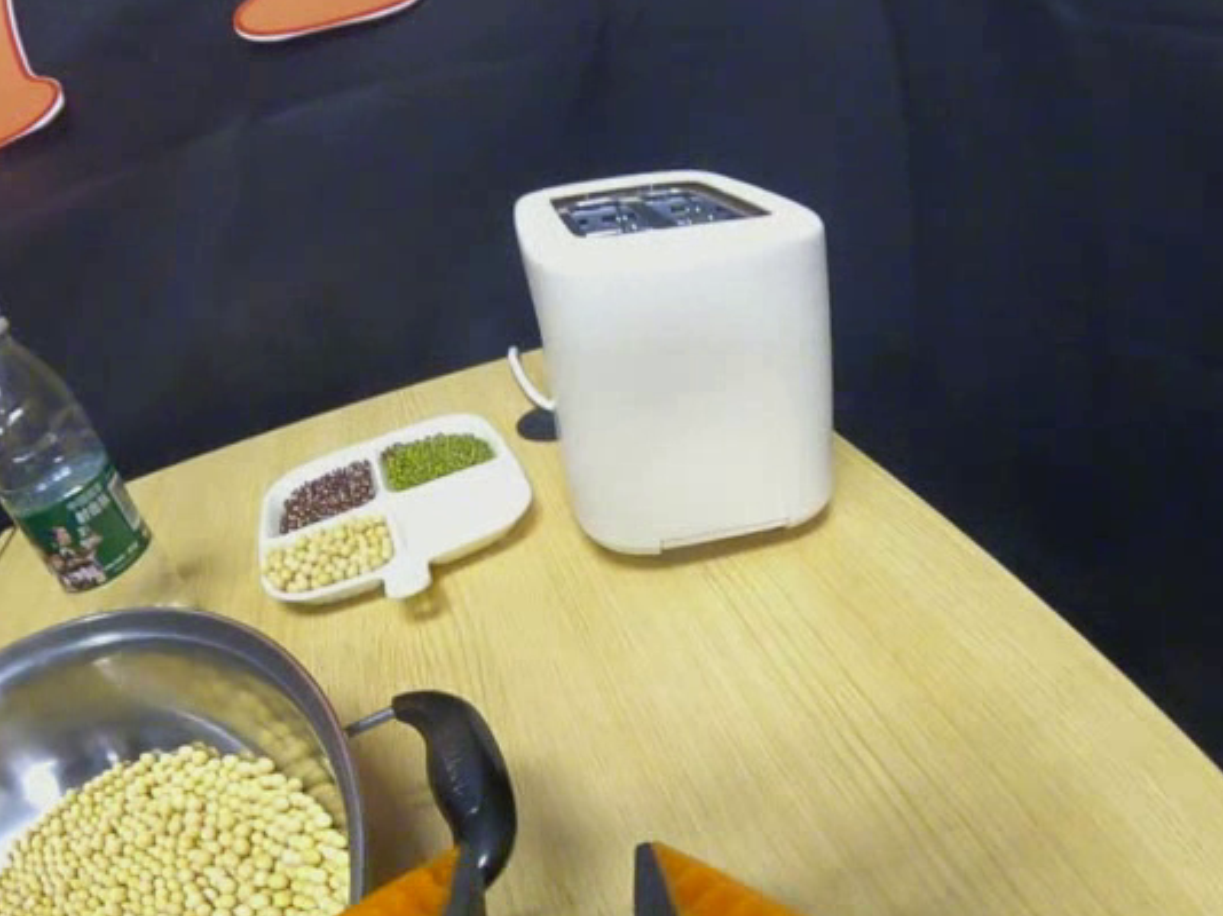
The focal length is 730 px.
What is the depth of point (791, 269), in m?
0.250
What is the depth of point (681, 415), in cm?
28.7
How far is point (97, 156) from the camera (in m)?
0.456
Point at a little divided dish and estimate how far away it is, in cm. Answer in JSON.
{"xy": [415, 493], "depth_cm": 40.4}
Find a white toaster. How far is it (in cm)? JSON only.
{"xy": [669, 259], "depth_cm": 24.9}
